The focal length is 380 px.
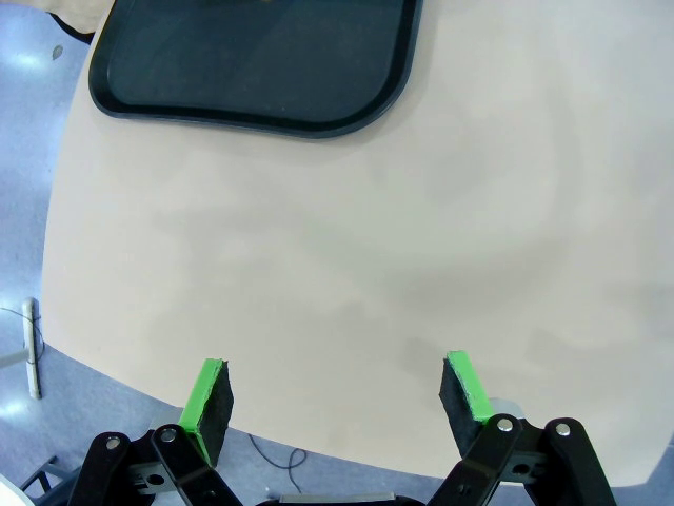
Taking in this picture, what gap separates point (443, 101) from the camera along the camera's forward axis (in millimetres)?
227

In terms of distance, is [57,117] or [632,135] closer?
[632,135]

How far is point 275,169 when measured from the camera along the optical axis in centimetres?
24.4

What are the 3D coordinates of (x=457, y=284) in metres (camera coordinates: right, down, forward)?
(0.076, 0.016, 0.231)

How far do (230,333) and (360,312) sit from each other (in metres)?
0.091

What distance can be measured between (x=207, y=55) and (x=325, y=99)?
0.332 ft

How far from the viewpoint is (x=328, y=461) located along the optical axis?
108.4 cm

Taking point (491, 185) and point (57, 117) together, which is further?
point (57, 117)

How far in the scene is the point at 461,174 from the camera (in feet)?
0.748

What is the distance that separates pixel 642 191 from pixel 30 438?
7.627 feet

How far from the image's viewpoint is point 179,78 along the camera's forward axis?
24.9 cm

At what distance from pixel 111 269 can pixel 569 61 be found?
1.250 ft

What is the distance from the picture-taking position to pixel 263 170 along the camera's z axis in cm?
24.5

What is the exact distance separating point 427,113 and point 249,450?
1.196 m

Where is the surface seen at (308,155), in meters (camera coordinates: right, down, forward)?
(-0.018, -0.067, 0.241)

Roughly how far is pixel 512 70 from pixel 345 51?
115 mm

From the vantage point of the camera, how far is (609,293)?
0.216m

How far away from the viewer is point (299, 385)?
0.248 meters

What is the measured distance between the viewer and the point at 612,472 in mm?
217

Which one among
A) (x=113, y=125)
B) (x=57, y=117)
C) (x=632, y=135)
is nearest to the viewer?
(x=632, y=135)

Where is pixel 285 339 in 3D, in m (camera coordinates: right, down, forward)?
(-0.033, 0.053, 0.248)

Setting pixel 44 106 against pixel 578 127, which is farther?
pixel 44 106

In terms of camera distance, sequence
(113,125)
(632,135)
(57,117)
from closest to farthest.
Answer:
(632,135) < (113,125) < (57,117)
